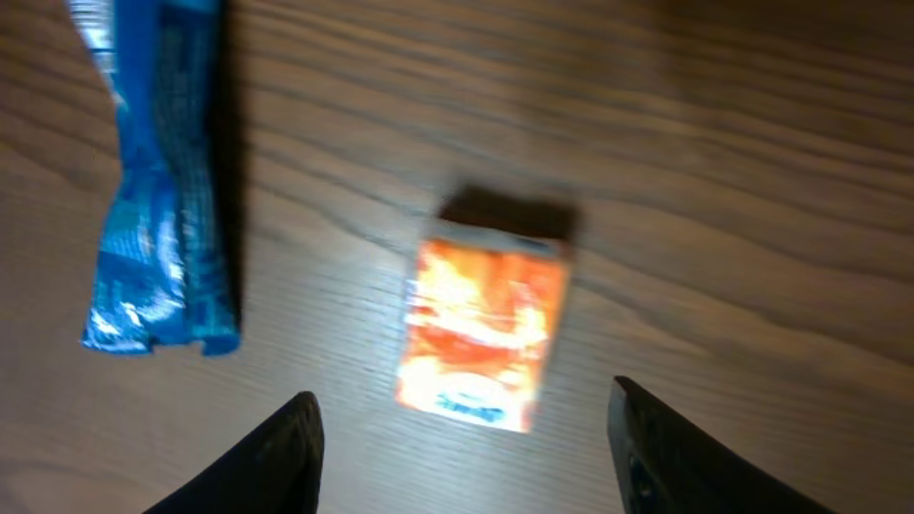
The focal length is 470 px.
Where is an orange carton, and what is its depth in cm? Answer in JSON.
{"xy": [487, 293], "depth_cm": 15.9}
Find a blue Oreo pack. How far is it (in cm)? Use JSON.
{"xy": [160, 291], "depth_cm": 18.3}
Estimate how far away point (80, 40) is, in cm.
18.8
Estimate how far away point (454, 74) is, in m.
0.17
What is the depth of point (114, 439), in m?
0.26
